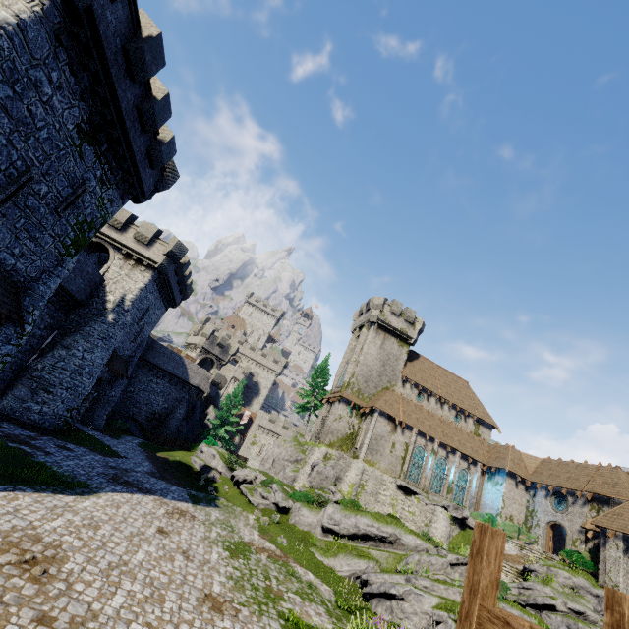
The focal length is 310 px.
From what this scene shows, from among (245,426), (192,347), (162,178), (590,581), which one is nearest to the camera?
(162,178)

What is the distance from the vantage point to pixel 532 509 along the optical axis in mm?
32531

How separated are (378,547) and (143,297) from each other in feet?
87.0

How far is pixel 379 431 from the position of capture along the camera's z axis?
3400 centimetres

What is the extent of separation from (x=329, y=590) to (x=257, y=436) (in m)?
47.6

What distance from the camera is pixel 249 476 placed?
86.6 ft

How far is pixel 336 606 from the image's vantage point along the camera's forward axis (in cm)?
1423

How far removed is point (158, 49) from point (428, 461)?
39532 mm

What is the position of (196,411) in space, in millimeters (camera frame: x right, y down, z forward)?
(-16416, 13419, 43594)

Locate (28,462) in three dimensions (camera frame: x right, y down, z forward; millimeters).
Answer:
(-13199, 6838, 14539)

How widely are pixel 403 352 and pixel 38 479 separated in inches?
1440

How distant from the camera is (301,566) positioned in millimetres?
17000

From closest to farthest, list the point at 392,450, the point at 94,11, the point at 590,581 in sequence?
the point at 94,11 → the point at 590,581 → the point at 392,450

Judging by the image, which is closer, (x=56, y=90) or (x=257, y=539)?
(x=56, y=90)

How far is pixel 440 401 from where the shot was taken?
134 feet

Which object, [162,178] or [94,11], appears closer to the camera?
[94,11]

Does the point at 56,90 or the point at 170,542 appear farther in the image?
the point at 170,542

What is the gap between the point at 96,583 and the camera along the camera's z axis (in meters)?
8.02

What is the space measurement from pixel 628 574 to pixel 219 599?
29.0 metres

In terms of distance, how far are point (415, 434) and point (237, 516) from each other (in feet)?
69.9

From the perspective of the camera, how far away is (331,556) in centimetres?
1931

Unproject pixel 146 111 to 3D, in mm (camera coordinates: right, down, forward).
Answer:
(-7688, -9312, 14430)

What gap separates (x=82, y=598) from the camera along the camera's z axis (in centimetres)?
730
